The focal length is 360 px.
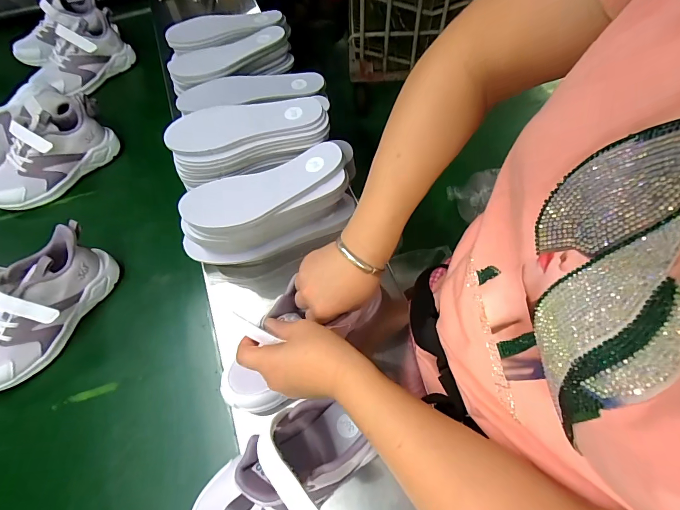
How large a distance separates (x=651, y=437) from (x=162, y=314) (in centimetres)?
49.8

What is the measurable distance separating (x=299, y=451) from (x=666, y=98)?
0.368 metres

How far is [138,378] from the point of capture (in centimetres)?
44.8

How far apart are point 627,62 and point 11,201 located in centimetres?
75.5

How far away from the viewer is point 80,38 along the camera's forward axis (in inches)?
26.31

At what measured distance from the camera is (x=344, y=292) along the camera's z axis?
333mm

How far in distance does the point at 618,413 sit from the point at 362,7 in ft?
5.462

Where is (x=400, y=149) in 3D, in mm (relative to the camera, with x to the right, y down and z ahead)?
(50, -89, 303)

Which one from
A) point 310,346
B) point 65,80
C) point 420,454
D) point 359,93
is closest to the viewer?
point 420,454

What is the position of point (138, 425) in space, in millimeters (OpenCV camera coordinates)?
(-237, 200, 424)

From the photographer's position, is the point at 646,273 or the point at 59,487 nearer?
the point at 646,273

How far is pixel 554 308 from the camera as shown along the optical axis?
6.99 inches

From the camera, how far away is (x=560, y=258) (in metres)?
0.183

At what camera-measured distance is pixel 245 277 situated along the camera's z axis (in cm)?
50.0

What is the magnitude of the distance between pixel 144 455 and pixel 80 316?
203mm

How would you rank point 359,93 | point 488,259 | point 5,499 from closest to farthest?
point 488,259 < point 5,499 < point 359,93

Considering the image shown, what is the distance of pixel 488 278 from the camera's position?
0.852ft

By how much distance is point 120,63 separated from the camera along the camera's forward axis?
75.9 centimetres

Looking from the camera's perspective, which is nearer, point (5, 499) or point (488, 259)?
point (488, 259)

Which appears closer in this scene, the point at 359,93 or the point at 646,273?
the point at 646,273

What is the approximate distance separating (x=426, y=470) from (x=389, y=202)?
0.199m

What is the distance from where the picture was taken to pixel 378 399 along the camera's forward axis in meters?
0.257

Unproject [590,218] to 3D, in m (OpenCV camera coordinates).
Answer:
(0.119, -0.017, 0.171)
